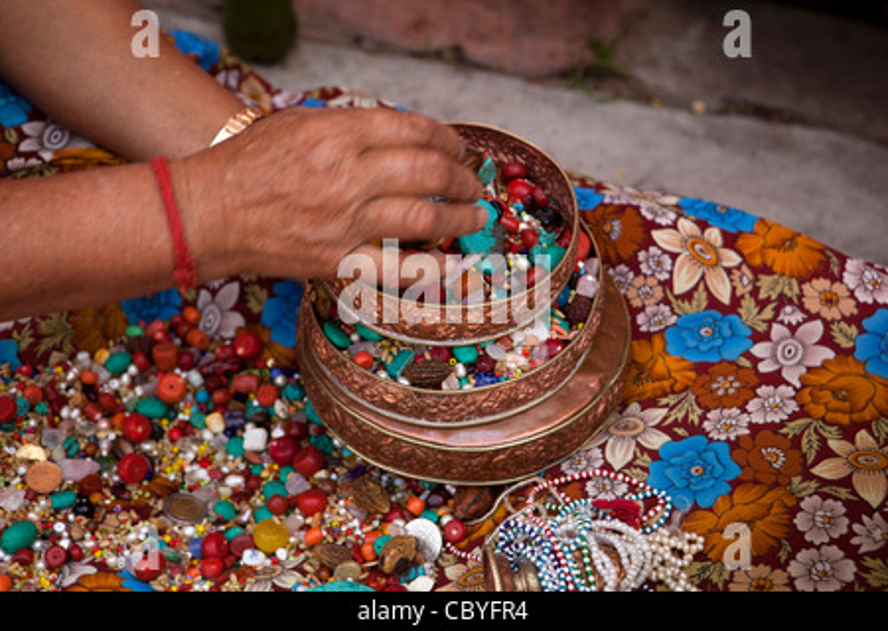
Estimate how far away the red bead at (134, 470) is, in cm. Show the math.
Edge pixels: (117, 468), (152, 468)
True size ≈ 2.0 cm
Size in pixels = 152 − 117 = 35 px
Focal length ≈ 1210 px
Distance = focal length × true size / size in pixels = 1210 × 2.0 / 35 = 69.1 cm
